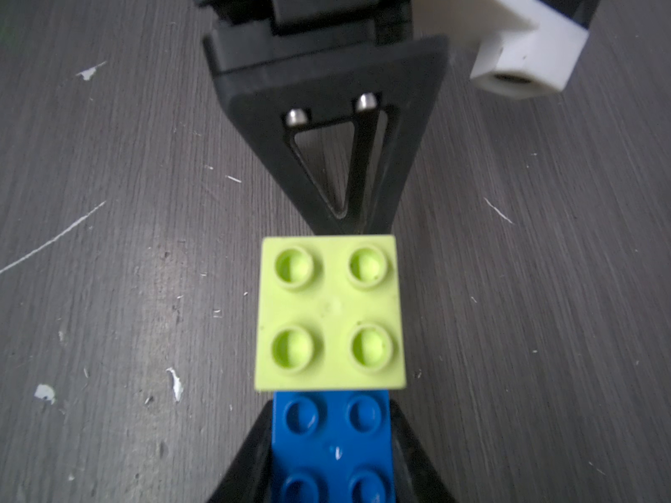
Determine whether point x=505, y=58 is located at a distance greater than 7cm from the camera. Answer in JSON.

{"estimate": true}

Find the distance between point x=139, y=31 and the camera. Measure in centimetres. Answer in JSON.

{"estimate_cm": 21.2}

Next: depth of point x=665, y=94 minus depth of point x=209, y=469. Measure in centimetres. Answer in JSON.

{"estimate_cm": 9.8}

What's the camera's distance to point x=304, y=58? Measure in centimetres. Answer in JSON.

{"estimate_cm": 8.1}

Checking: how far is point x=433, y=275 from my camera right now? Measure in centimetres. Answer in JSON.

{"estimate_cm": 17.1}

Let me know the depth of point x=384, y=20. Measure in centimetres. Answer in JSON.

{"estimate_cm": 8.9}

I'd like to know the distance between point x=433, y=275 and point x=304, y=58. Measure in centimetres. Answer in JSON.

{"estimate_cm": 13.0}

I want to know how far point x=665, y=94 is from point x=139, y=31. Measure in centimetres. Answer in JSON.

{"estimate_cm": 42.2}

